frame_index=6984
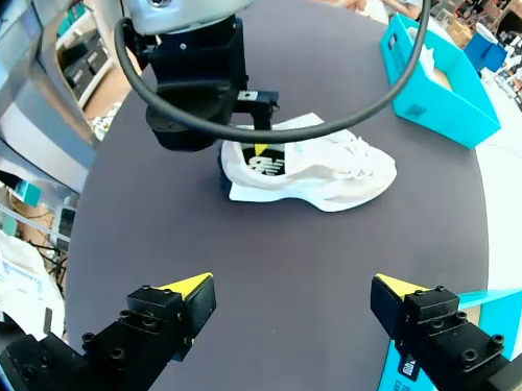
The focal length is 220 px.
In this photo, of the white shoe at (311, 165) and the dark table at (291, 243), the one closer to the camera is the white shoe.
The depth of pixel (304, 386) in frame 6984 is 25.8 cm.
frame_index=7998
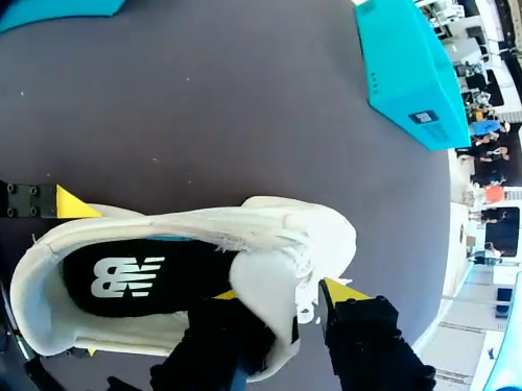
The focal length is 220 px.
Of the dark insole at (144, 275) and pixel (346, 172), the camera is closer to the dark insole at (144, 275).
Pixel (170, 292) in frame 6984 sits 8.2 cm from the camera.
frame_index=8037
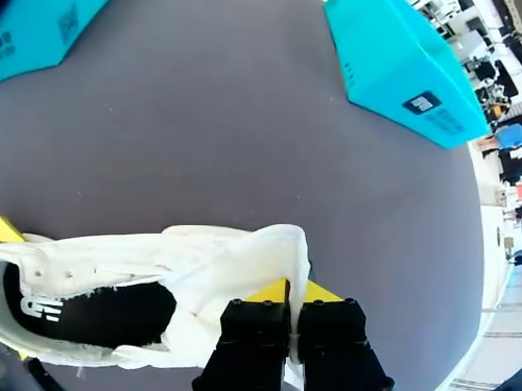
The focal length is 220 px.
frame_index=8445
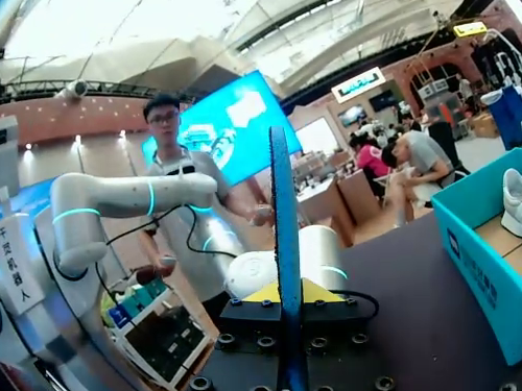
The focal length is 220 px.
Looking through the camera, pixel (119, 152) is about 274.9 cm away.
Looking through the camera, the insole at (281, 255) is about 8.6 cm away.
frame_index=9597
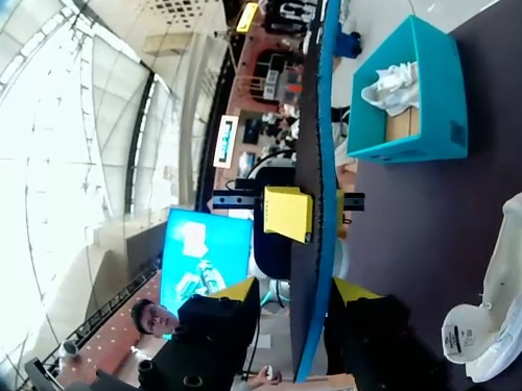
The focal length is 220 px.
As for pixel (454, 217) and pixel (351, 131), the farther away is pixel (351, 131).
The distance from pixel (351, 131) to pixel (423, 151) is 29.8 cm.
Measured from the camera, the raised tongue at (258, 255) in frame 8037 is 13.9 cm away.
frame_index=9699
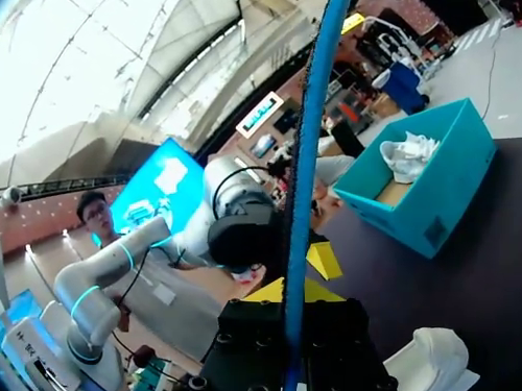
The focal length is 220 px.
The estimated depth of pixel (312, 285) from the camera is 9.9 cm.
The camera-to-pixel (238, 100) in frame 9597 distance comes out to 653.3 cm.
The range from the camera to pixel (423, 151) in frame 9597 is 35.0 cm.
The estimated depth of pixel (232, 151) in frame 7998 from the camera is 21.0 cm.
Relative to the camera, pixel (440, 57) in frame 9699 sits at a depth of 296.6 cm.
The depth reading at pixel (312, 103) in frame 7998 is 26.4 cm.
